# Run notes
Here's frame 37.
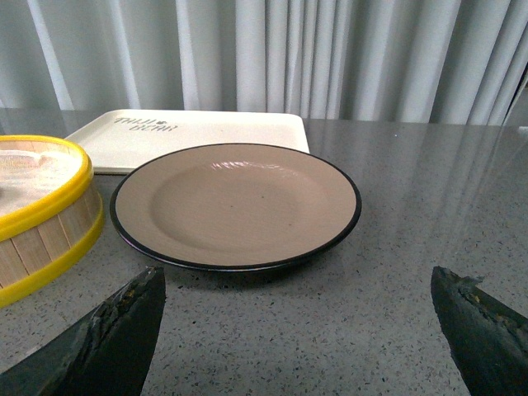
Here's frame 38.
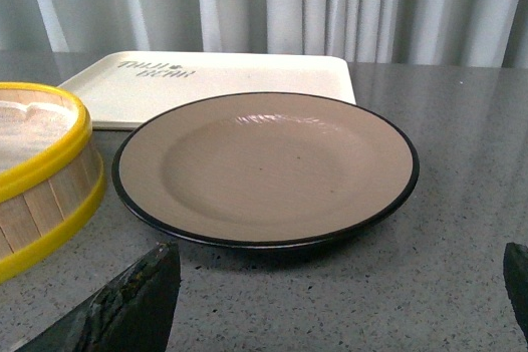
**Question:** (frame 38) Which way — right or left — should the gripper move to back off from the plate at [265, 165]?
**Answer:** right

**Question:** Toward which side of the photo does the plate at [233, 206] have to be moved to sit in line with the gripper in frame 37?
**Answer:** right

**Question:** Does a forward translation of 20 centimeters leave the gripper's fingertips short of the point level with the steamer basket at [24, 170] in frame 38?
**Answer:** No

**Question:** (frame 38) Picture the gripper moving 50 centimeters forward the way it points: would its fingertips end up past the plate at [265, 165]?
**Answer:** Yes

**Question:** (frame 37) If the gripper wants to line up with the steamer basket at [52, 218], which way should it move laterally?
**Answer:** left

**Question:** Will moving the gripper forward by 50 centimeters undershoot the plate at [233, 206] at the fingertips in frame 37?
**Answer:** No

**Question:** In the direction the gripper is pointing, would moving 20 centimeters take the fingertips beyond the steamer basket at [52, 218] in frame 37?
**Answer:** Yes

